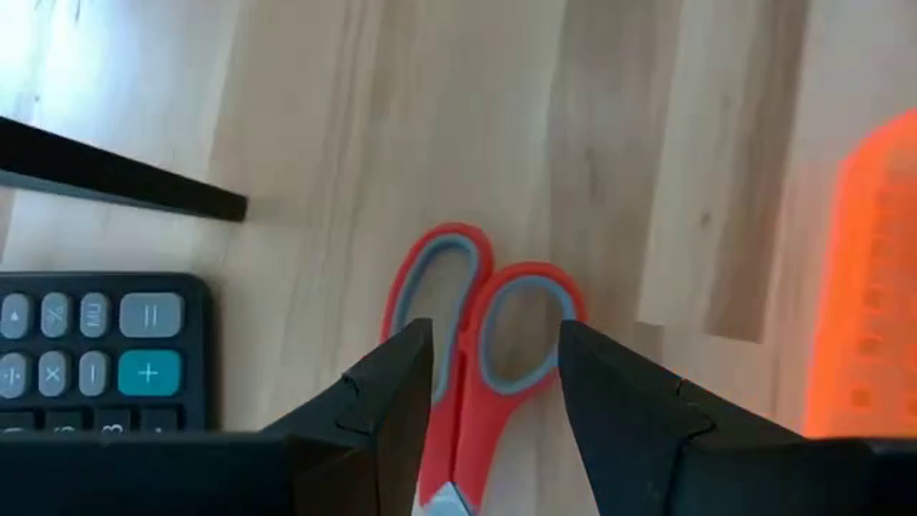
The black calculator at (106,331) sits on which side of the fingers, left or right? Left
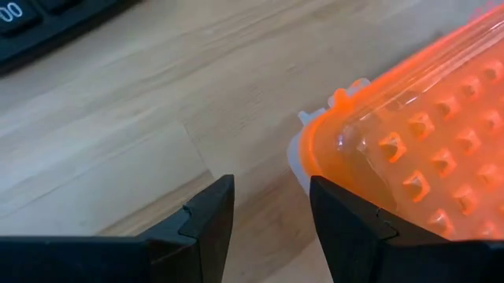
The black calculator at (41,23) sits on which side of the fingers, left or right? Left
